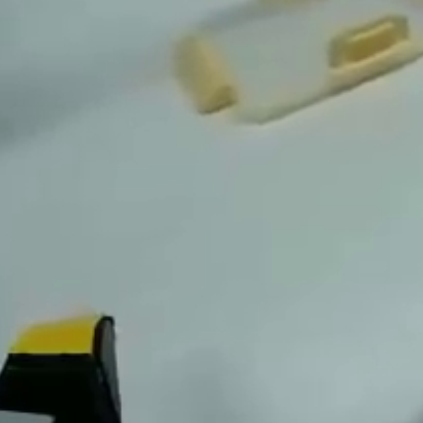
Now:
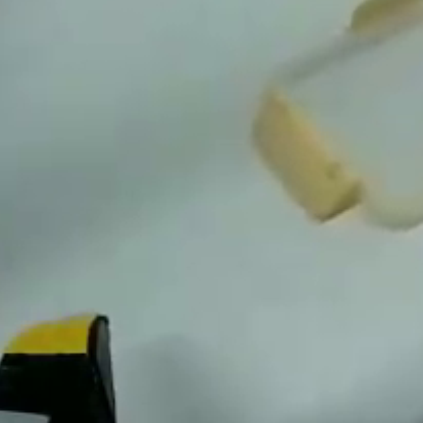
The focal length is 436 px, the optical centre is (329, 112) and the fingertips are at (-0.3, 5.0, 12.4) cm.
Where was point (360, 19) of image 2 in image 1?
out of view
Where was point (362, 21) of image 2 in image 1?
out of view
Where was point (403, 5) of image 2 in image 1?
out of view
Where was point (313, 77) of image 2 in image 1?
[226, 32]
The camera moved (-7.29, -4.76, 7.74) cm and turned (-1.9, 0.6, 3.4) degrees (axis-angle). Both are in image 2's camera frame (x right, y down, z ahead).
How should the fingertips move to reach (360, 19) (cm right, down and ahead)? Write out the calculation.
Match in image 1: out of view, so can't triangulate
Depth ≈ 22.8 cm
Right of the camera = (x - centre x) · depth / focal length = (360 - 329) · 22.8 / 436 = 1.6 cm
Down from the camera = (y - centre y) · depth / focal length = (19 - 112) · 22.8 / 436 = -4.9 cm
Offset = (right, down, depth) - fingertips = (1.6, -4.9, 22.8) - (-0.3, 5.0, 12.4) = (1.9, -9.9, 10.4) cm
Would closing now pinch that exact spot? no
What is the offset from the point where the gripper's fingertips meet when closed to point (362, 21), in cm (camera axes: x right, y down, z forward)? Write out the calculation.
Match in image 1: out of view, so can't triangulate
Depth ≈ 23.1 cm
Right of the camera = (x - centre x) · depth / focal length = (362 - 329) · 23.1 / 436 = 1.7 cm
Down from the camera = (y - centre y) · depth / focal length = (21 - 112) · 23.1 / 436 = -4.8 cm
Offset = (right, down, depth) - fingertips = (1.7, -4.8, 23.1) - (-0.3, 5.0, 12.4) = (2.0, -9.8, 10.7) cm
Would closing now pinch that exact spot? no
